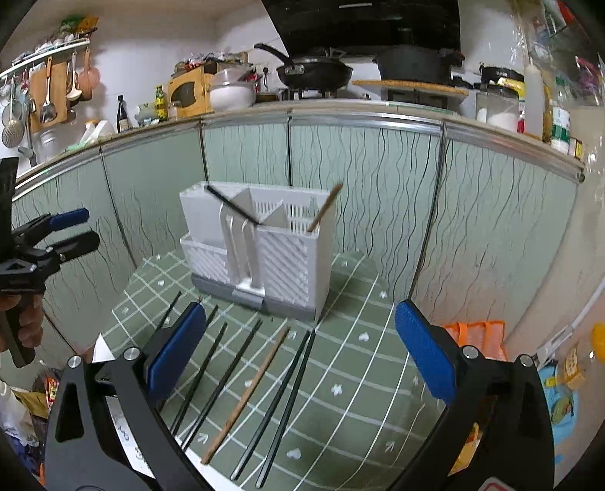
Is the desk at [359, 363] nearer than 12 cm to the camera or not? Write 1 for yes and 0 for no.
0
So how far away from us is the spot at [438, 387] in this picture? I need it in centimeters.
About 6.5 cm.
Report the depth value at the spot at [242, 87]. I need it in centimeters.
About 71.5 cm.
